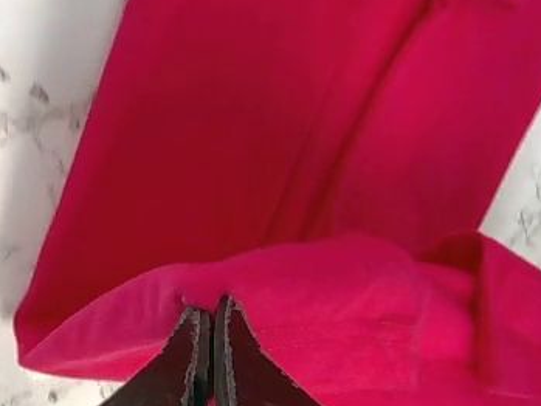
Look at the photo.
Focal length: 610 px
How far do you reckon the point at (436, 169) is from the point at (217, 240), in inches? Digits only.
5.1
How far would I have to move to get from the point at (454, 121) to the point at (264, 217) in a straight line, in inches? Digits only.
4.5
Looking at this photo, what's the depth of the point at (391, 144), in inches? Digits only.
12.5
